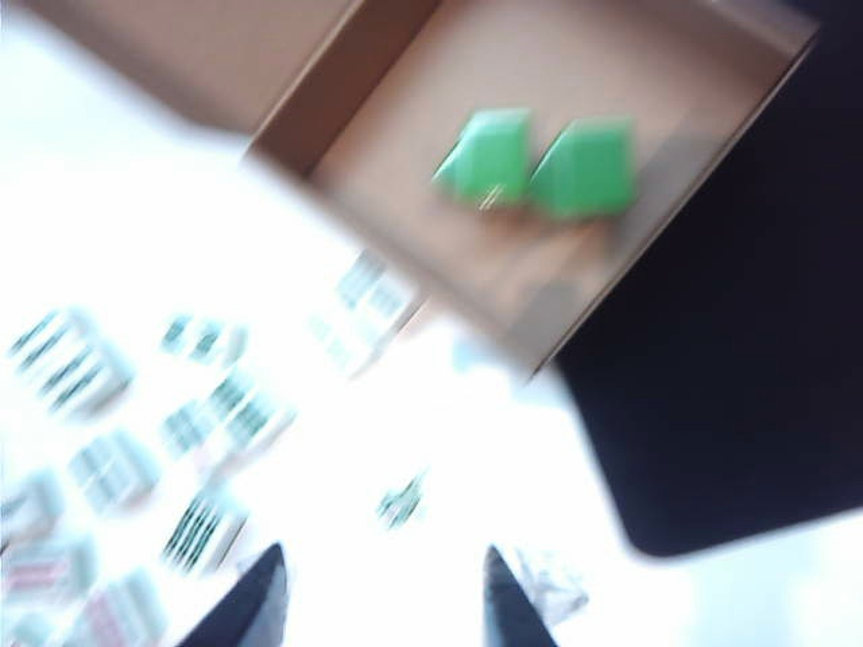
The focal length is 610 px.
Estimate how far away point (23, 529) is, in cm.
37.2
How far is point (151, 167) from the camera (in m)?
0.396
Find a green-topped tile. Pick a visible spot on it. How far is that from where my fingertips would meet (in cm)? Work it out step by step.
Where the fingertips would meet: pixel (383, 570), depth ≈ 9.5 cm
Green-topped tile: pixel (583, 178), depth ≈ 29.4 cm
Forward = object depth − fingertip depth = 29.4 − 9.5 = 19.9 cm
Right of the fingertips ≈ 7.7 cm
Down from the fingertips ≈ -10.8 cm
Straight-line distance = √(forward² + right² + down²) = √(19.9² + 7.7² + (-10.8)²) = 23.9 cm
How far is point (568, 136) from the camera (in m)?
0.297
